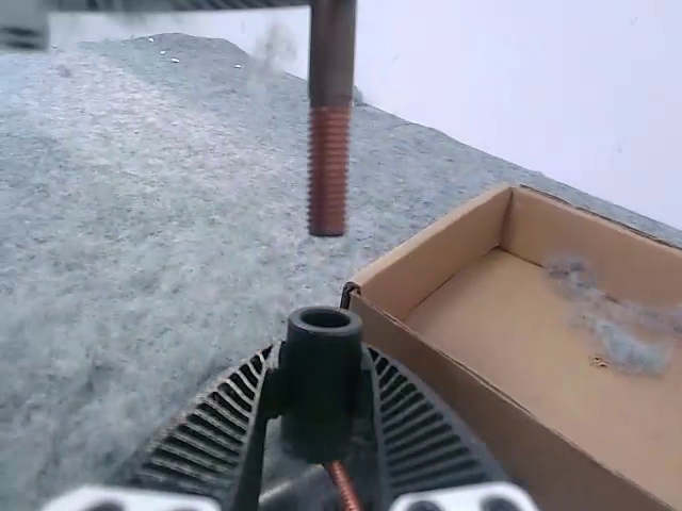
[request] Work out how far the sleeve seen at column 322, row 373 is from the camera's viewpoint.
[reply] roughly 4.5 inches
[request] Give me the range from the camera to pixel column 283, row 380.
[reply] roughly 4.6 inches
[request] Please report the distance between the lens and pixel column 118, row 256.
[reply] roughly 10.0 inches
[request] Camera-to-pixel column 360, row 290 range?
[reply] roughly 7.8 inches
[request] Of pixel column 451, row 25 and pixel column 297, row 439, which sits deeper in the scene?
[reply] pixel column 451, row 25
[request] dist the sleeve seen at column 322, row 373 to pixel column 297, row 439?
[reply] roughly 0.8 inches
